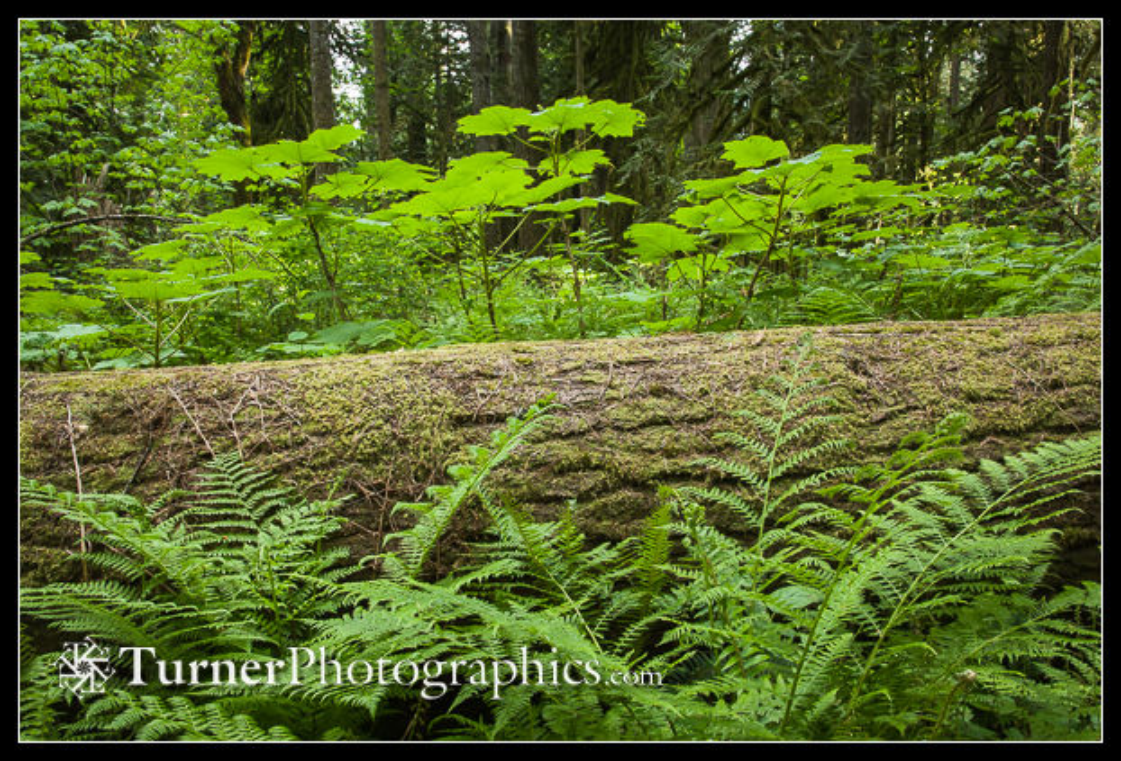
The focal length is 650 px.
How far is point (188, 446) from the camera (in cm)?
192.2
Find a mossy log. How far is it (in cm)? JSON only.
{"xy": [588, 431], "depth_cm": 192.9}
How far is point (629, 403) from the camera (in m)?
2.01
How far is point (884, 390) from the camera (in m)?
2.02
